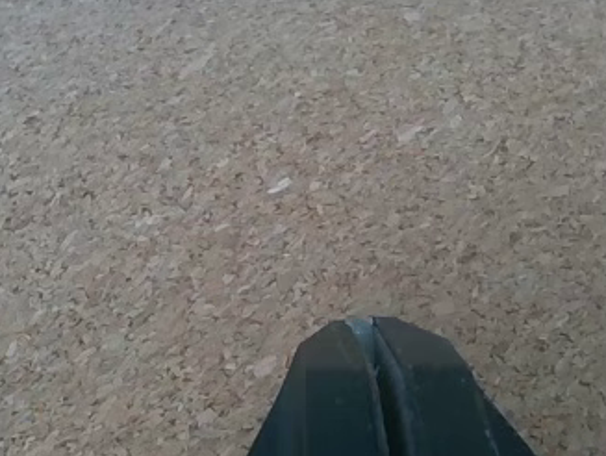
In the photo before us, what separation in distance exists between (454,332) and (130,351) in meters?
0.05

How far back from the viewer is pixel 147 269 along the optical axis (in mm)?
120

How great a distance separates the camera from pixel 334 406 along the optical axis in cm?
7.9

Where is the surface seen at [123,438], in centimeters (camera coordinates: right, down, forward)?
(-2.6, 3.0, 10.1)

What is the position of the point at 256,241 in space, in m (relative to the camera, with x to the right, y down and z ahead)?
(-0.008, 0.003, 0.121)

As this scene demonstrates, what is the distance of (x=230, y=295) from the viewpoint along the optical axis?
115 mm

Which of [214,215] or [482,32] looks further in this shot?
[482,32]

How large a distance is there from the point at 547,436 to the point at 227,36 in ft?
0.35

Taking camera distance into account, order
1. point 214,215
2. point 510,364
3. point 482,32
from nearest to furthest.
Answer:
point 510,364 → point 214,215 → point 482,32

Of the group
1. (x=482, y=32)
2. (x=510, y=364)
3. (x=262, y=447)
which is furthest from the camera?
(x=482, y=32)

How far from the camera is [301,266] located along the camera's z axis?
0.384 feet

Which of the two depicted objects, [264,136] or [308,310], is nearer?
[308,310]

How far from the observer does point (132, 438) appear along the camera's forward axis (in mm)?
101

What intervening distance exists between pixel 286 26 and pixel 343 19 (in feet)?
0.04

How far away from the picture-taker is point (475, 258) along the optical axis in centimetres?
11.4

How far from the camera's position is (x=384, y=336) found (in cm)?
9.3

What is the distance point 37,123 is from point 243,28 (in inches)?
1.87

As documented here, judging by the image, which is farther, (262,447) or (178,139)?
(178,139)

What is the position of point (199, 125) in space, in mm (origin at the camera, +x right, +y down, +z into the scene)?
(-20, -19, 141)

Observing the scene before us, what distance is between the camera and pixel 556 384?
0.10m

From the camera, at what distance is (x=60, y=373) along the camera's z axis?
10.9 cm

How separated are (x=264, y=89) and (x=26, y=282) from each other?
0.06 meters
